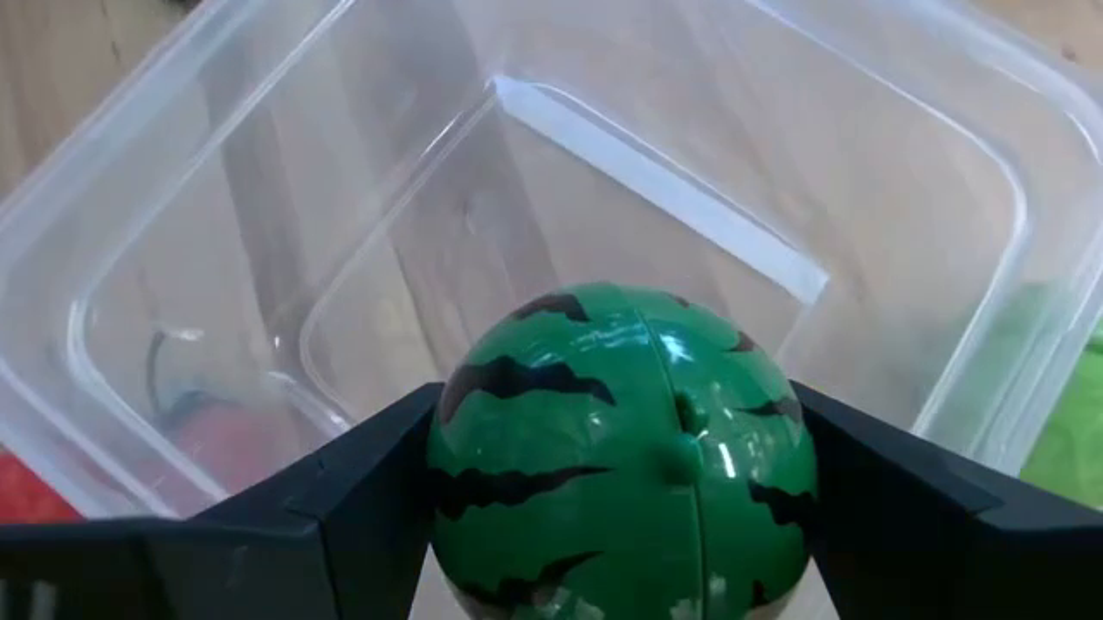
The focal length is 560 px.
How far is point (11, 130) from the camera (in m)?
0.177
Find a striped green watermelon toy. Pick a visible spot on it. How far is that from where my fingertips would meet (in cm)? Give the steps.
Where the fingertips would meet: pixel (614, 408), depth ≈ 10.9 cm
Striped green watermelon toy: pixel (623, 457), depth ≈ 6.8 cm
Ahead = object depth - fingertip depth = 6.8 - 10.9 = -4.1 cm
Right of the fingertips ≈ -0.3 cm
Down from the fingertips ≈ -0.1 cm
Total distance = √(ahead² + right² + down²) = √((-4.1)² + (-0.3)² + (-0.1)²) = 4.1 cm
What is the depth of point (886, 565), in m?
0.072
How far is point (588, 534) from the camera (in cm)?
6.8
